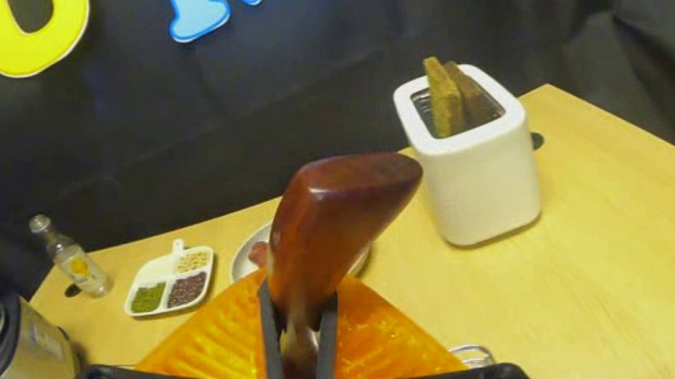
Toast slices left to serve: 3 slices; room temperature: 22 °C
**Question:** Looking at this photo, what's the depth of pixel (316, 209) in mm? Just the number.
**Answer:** 87

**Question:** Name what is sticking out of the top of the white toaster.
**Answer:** Slices of brown bread

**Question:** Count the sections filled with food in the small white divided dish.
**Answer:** There are three filled sections.

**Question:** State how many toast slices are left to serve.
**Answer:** 3 slices

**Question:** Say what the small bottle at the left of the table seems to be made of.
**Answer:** Clear glass

